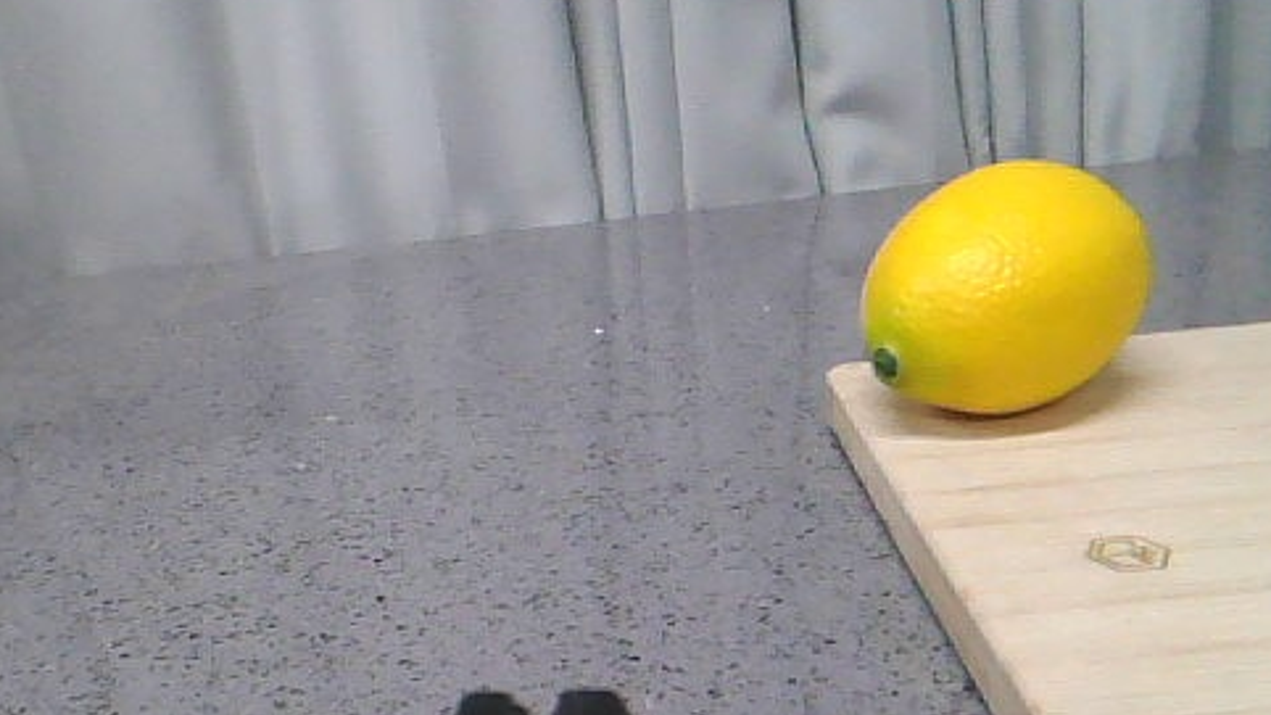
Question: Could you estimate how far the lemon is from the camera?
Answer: Estimated at 338 millimetres.

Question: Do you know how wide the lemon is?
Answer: Maybe 75 millimetres.

